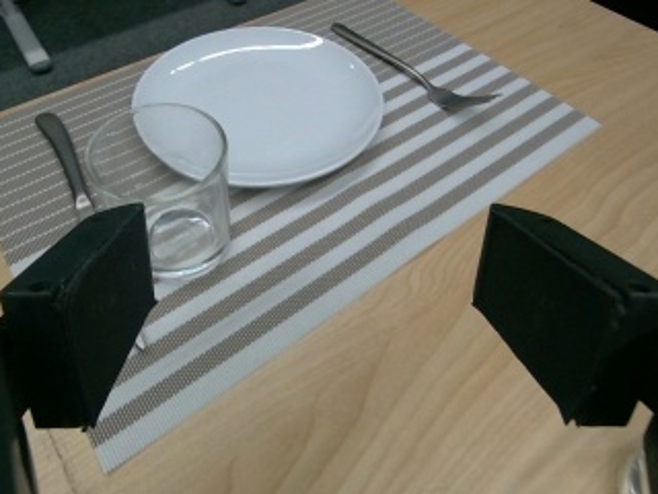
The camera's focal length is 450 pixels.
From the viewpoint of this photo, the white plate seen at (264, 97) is 0.379 meters away.
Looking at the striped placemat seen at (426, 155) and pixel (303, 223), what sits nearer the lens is pixel (303, 223).
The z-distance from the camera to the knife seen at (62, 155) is 0.320 meters.
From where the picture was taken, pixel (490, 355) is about 0.269 meters away.
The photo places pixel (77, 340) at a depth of 0.069 meters.
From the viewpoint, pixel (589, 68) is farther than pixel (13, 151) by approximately 0.126 meters.
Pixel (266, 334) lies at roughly 0.263 meters from the camera.
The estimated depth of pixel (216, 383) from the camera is 0.243 meters.
